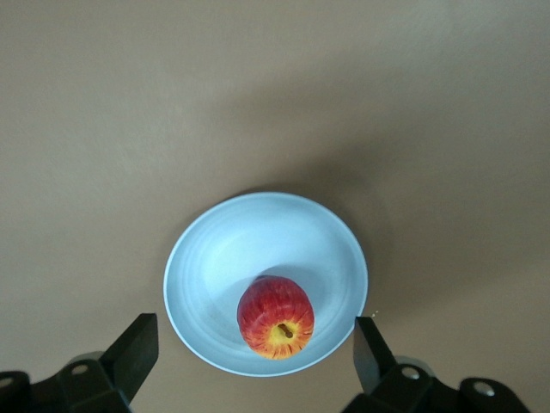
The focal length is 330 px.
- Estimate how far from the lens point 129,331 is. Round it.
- That's 0.13 metres.
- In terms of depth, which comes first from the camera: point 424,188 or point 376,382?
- Point 376,382 is nearer the lens.
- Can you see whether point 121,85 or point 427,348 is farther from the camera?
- point 427,348
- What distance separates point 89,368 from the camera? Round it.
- Point 89,368 sits about 0.10 metres away.
